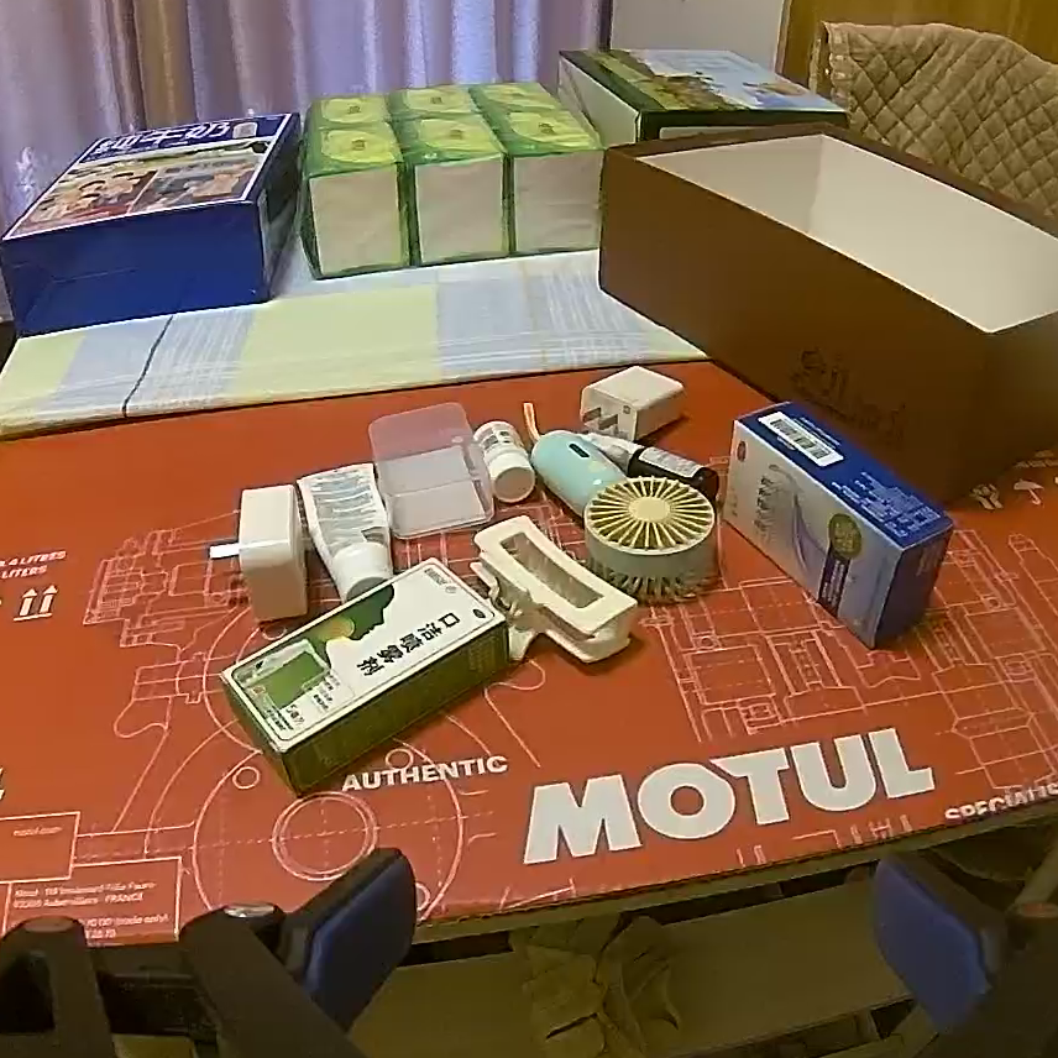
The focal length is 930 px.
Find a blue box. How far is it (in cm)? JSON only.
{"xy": [829, 516], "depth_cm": 41.9}
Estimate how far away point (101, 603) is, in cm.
41.8
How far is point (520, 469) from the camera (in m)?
0.480
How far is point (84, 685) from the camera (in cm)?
38.1
